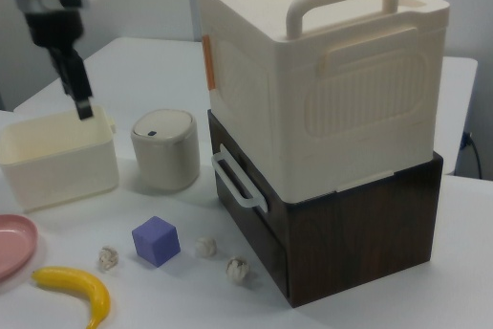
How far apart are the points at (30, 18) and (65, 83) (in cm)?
10.0
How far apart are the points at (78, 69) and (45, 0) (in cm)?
9.9
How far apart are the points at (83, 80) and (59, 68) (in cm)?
5.0
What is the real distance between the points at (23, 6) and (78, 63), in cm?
10.1
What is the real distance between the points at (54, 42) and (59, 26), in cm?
2.4
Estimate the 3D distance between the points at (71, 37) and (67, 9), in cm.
3.8
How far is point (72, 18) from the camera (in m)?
0.791
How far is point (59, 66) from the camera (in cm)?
82.6
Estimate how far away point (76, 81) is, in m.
0.798
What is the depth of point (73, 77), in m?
0.794
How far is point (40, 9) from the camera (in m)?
0.758
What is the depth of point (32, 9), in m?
0.760
